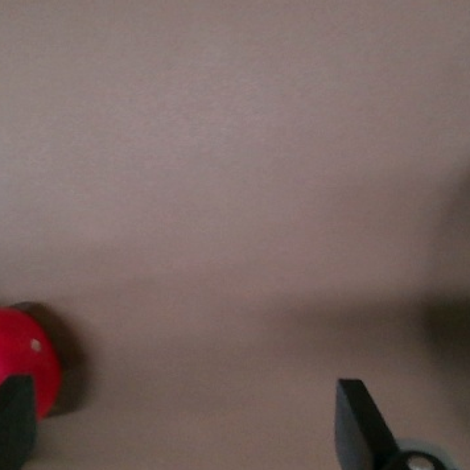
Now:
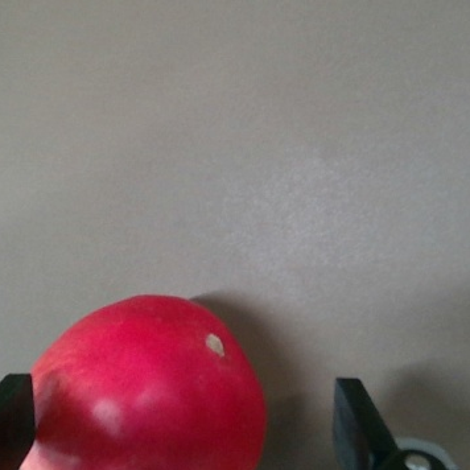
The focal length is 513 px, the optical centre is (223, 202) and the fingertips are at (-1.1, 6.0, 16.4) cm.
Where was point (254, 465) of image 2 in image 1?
[51, 403]
